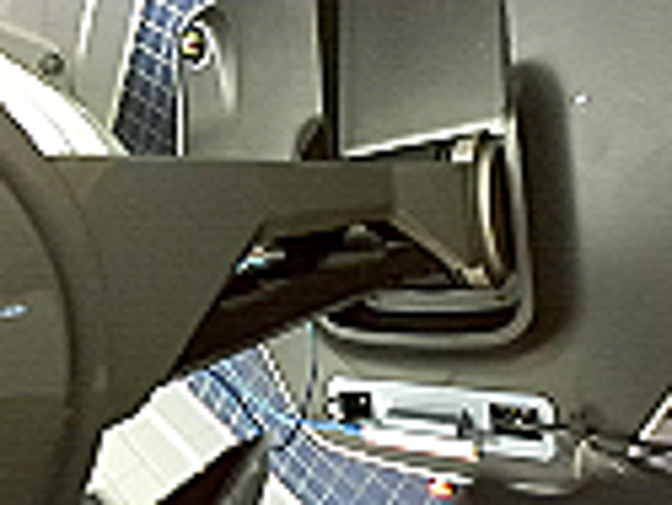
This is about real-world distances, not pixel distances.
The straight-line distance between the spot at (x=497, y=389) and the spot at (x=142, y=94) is 1.007 meters.
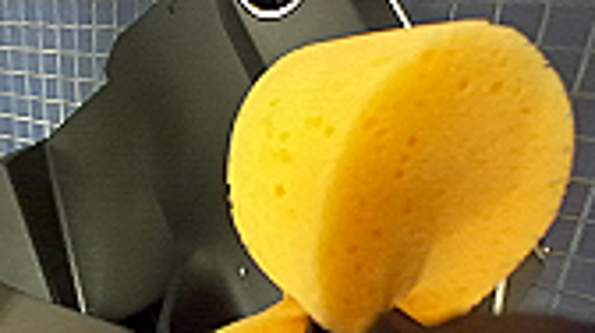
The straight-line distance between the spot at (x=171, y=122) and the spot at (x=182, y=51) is 0.058 meters.
